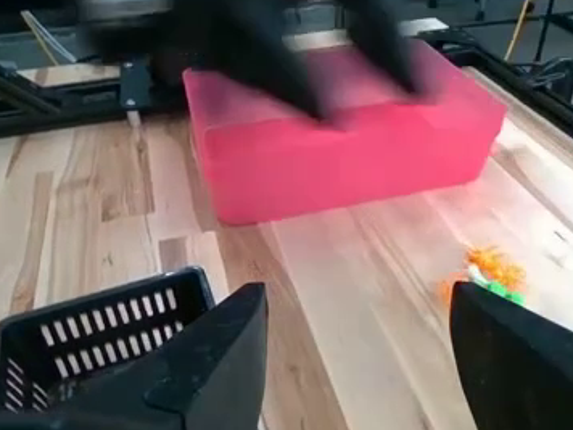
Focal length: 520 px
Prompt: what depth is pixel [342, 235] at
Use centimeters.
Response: 41

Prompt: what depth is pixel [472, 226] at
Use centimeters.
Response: 41

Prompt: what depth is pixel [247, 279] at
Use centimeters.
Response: 38

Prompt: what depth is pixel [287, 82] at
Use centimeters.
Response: 20

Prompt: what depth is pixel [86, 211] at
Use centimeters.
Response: 45

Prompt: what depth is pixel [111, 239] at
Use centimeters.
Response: 42

